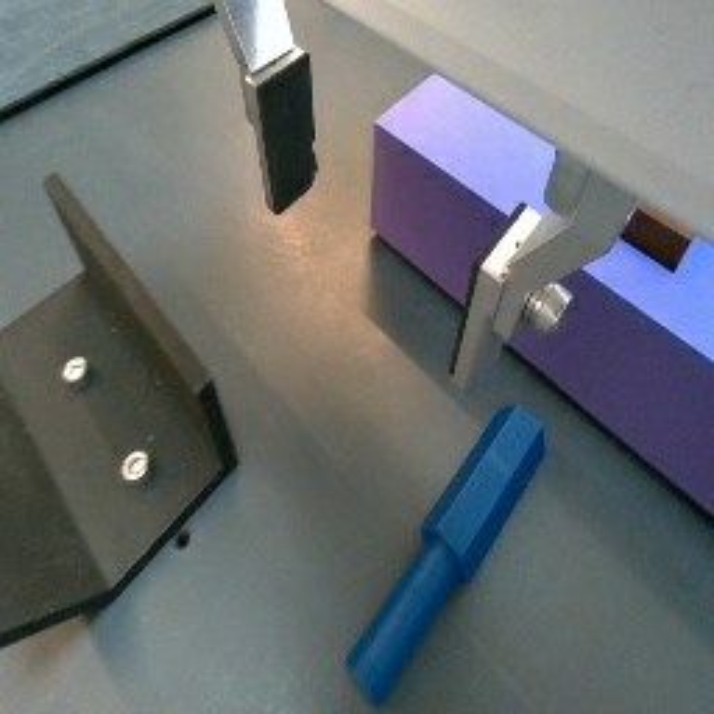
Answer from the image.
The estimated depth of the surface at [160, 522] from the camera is 0.166m.
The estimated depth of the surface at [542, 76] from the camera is 0.065m.
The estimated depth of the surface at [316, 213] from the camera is 0.256m.
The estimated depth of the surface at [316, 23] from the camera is 0.362m.
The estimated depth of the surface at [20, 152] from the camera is 0.279m.
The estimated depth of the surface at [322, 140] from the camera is 0.288m.
